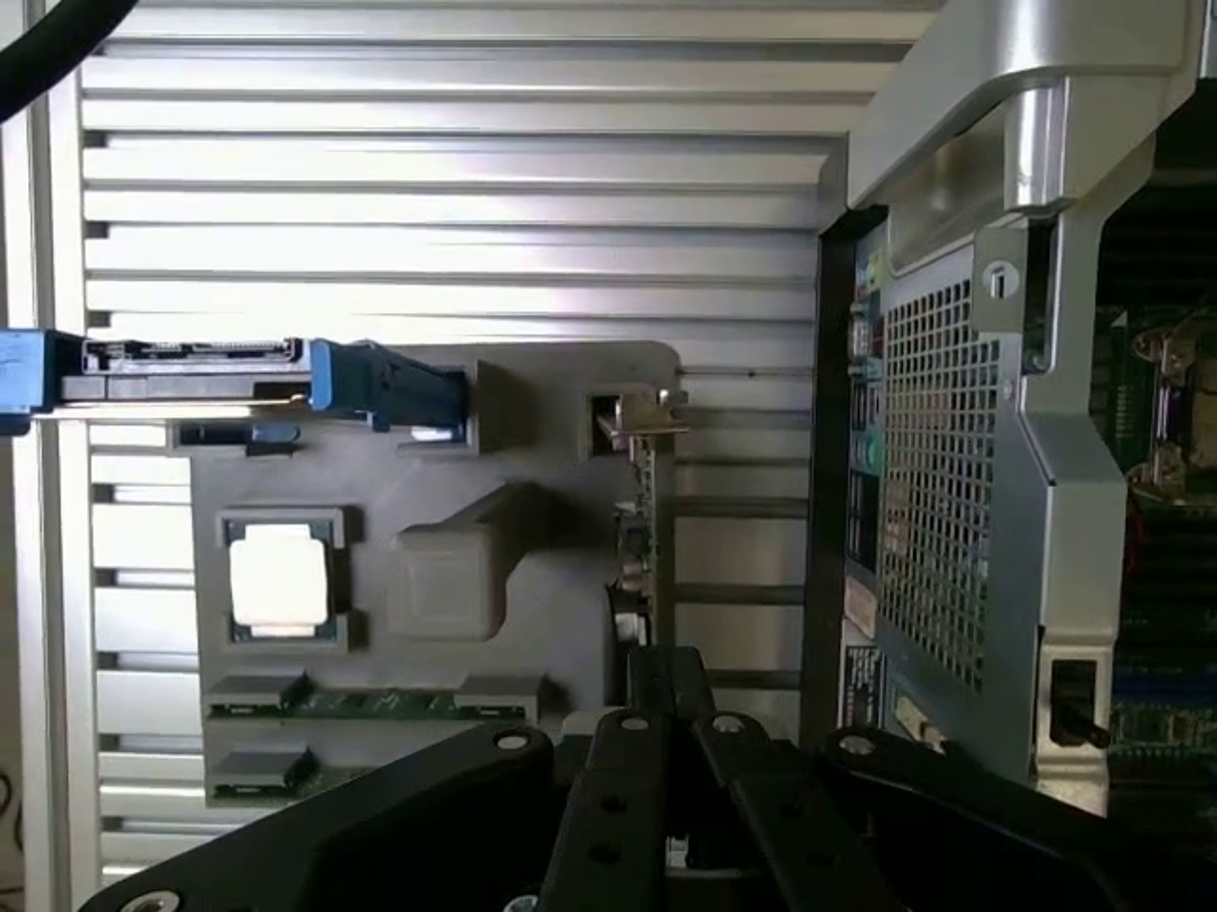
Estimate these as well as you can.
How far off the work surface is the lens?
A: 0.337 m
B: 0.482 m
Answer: A
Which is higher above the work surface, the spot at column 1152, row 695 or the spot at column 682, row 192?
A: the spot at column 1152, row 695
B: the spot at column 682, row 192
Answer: A
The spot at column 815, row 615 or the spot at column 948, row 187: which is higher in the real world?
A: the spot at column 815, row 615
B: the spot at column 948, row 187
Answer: B
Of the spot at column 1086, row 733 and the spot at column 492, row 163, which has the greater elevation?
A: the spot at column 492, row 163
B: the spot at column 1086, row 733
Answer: B
